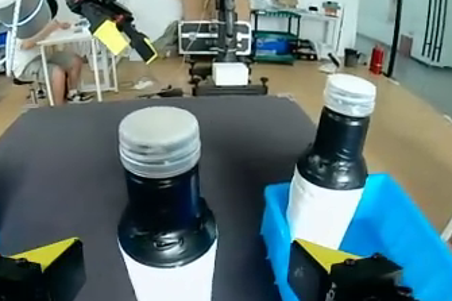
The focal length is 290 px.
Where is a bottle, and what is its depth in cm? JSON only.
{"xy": [167, 230], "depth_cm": 14.7}
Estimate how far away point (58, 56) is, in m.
2.254
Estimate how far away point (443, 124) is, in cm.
219.8
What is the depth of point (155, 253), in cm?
14.8
